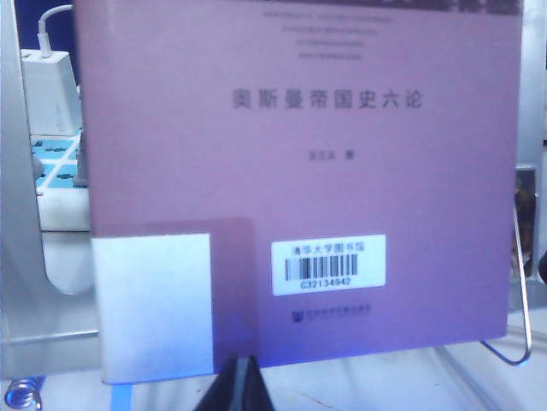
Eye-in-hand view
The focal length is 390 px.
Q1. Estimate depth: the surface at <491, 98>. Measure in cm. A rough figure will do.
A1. Approximately 14 cm.

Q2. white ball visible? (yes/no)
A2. No

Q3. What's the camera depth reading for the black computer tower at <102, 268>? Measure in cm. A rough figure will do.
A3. No black computer tower in view, so I can't say.

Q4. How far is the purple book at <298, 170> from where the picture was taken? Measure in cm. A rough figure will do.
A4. The camera is 13 cm from the purple book at <298, 170>.

